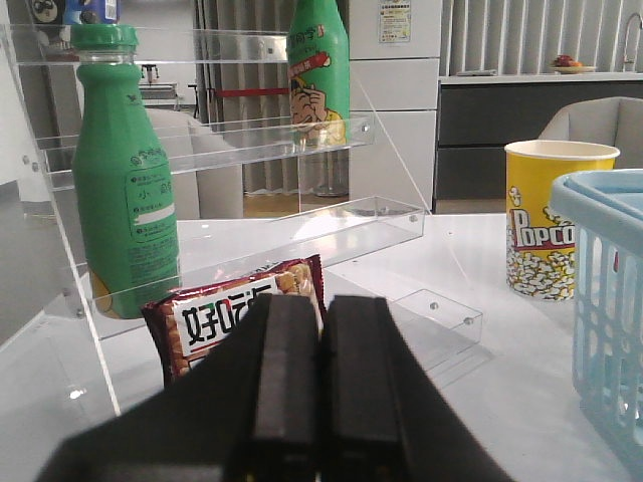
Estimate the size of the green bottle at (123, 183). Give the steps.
Actual size ~ 19.7 cm
Endpoints: (103, 22), (139, 313)
Size in the image = sqrt((139 - 103)**2 + (313 - 22)**2) = 293 px
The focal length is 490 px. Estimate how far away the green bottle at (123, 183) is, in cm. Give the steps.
Distance = focal length * actual size / size in the image = 490 * 19.7 / 293 = 32.9 cm
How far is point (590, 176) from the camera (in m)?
0.400
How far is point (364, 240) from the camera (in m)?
0.487
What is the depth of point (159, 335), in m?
0.329
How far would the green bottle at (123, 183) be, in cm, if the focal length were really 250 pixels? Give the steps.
Distance = focal length * actual size / size in the image = 250 * 19.7 / 293 = 16.8 cm
